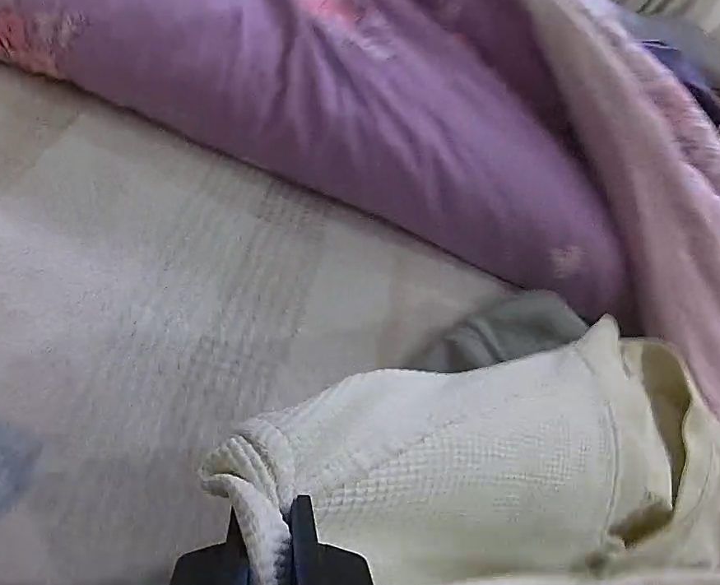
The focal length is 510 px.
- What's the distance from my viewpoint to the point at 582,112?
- roughly 478 mm
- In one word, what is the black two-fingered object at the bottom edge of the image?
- Gripper
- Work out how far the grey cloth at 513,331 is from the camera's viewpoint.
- roughly 378 mm
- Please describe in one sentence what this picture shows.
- A black gripper holds one end of a cream textured garment above a pale checked fabric surface, with purple and pink bedding behind it.
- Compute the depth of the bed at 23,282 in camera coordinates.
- roughly 241 mm
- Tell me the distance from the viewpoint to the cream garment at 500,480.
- roughly 166 mm
